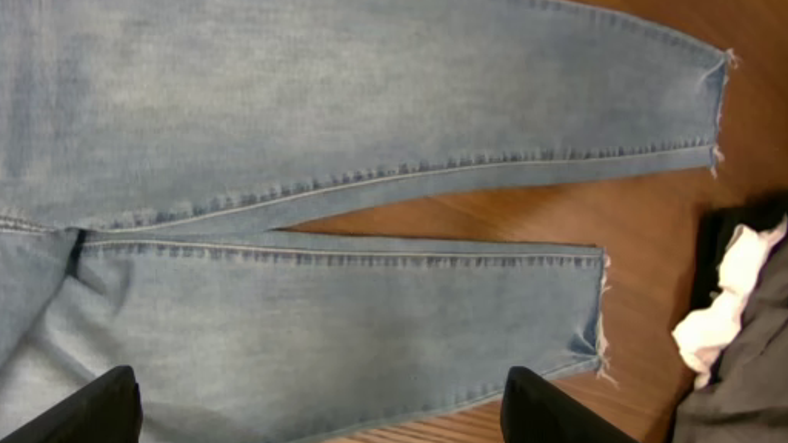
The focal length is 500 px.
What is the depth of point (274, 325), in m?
0.386
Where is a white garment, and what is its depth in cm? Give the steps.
Pixel: (710, 328)
Edges: (686, 364), (766, 231)
Size in pixels = √((766 - 686)² + (364 - 231)²) = 155 px
Actual size ≈ 17.4 cm
Depth = focal length · actual size / size in pixels = 500 · 17.4 / 155 = 56.1 cm
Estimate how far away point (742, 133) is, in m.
0.550
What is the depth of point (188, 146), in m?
0.347
